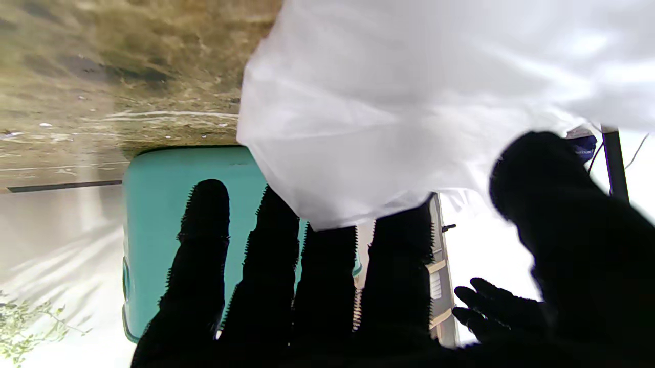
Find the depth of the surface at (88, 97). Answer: 11.2 centimetres.
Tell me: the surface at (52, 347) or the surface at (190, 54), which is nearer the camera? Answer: The surface at (190, 54).
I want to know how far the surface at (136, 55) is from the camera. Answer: 8.7 centimetres.
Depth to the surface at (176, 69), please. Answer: 9.9 centimetres.
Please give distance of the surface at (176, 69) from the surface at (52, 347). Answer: 59.3 centimetres.
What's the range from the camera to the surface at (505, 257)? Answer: 115.3 centimetres.
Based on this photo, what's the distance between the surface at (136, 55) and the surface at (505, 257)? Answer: 140.0 centimetres.
